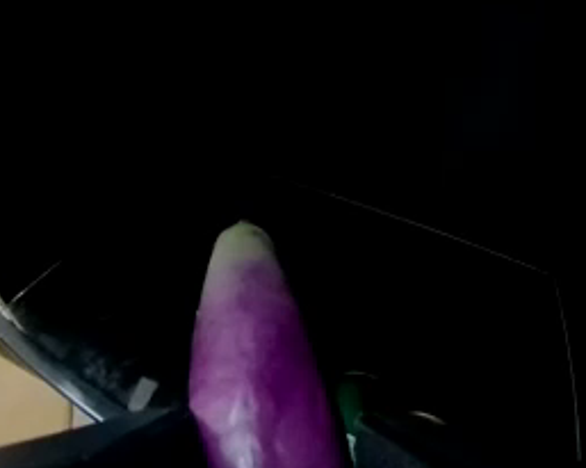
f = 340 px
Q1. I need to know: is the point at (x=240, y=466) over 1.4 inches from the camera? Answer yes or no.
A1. yes

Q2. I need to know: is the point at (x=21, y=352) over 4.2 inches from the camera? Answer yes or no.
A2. yes

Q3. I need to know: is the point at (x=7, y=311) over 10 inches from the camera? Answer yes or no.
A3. no

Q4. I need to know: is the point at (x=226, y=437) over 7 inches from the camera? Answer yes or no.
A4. no

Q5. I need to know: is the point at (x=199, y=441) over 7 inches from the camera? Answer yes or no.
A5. no

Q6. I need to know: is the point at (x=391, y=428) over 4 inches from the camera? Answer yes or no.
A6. no

